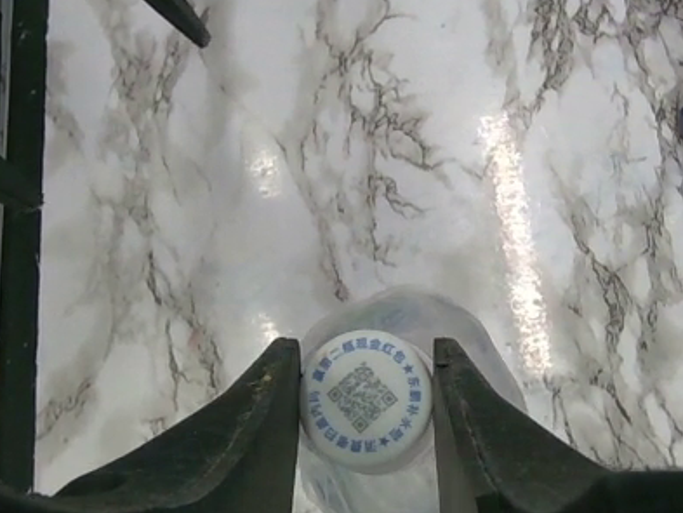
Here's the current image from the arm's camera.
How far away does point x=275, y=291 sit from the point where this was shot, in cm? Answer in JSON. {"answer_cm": 36.3}
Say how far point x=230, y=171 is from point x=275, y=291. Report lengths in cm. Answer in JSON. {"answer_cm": 7.4}
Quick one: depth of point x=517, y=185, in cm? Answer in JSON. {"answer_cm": 34.9}
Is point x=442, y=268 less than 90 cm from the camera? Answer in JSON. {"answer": true}
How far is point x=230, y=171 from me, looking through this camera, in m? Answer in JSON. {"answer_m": 0.386}
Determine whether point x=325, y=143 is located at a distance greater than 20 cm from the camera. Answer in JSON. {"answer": true}
